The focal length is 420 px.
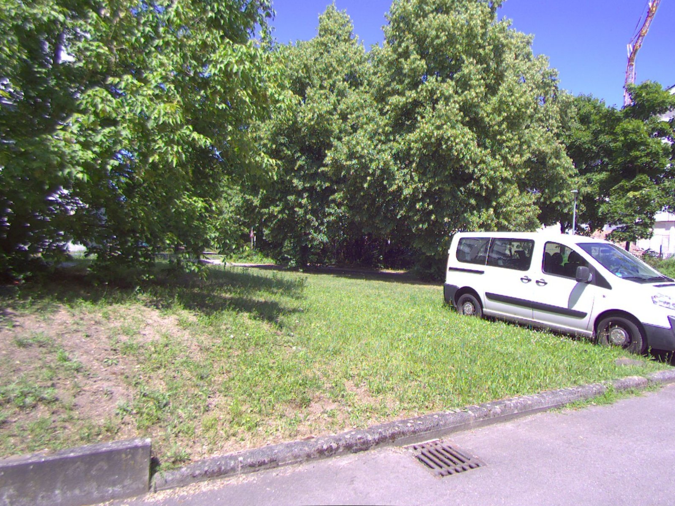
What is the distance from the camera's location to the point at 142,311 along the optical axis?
15.4ft

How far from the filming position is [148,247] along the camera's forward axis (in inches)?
238

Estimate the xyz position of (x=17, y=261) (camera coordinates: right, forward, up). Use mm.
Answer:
(-4285, 5712, -110)

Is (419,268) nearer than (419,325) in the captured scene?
No

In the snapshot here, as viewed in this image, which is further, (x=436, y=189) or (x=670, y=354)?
(x=436, y=189)

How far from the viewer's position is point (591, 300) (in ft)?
21.5

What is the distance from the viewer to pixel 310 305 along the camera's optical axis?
258 inches

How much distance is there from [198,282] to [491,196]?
12214 mm

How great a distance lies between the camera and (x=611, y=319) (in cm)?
630

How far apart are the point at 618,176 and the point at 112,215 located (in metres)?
25.1

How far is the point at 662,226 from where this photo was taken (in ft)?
149

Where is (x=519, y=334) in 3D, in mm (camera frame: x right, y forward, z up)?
(2817, 6335, -1213)

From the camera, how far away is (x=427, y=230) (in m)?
16.9

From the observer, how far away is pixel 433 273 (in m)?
17.3

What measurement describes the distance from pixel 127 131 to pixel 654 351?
8109 mm

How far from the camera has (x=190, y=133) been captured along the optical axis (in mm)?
4326

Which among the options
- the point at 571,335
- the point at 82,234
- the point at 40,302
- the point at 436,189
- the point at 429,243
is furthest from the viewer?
the point at 429,243

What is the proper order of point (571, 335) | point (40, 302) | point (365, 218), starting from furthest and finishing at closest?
point (365, 218) > point (571, 335) > point (40, 302)

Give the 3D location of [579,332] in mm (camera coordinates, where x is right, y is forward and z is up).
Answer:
(4039, 6790, -1272)

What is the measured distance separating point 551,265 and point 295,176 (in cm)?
1438

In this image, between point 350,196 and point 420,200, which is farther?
point 350,196

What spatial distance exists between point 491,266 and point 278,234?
1565 cm

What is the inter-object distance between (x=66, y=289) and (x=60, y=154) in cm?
155
